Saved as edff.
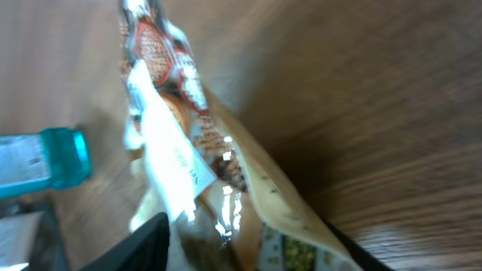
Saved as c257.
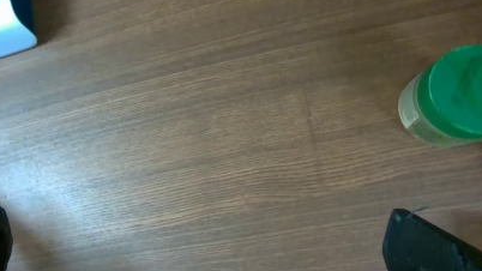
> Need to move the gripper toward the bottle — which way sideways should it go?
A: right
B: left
A
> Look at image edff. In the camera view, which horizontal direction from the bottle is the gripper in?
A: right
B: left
A
